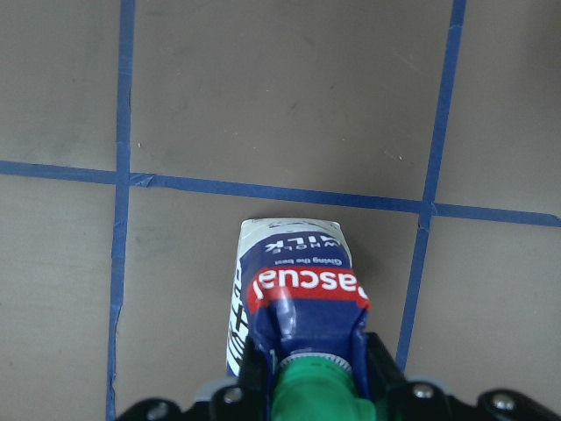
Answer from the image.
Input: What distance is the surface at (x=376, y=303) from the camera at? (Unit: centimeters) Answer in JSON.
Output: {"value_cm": 34}
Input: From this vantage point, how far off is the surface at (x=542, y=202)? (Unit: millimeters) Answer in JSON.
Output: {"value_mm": 327}
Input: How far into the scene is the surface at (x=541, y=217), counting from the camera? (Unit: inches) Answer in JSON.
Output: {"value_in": 13}
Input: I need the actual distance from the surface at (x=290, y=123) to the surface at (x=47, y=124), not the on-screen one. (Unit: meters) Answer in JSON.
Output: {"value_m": 0.18}
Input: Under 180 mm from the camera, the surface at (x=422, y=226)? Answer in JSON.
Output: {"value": false}
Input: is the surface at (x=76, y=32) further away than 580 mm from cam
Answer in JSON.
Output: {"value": false}
